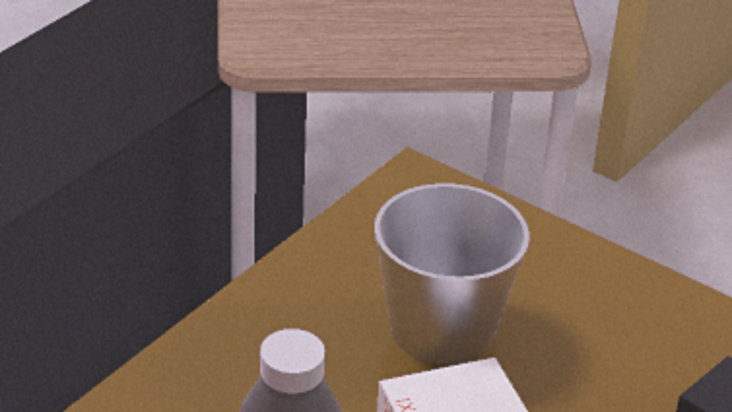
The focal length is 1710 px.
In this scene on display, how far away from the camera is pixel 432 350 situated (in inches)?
39.16

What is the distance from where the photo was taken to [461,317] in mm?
971

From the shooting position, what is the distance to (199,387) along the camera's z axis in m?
0.977

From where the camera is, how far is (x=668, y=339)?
3.380 ft

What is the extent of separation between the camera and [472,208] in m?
1.016

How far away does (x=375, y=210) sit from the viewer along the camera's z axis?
3.654 feet
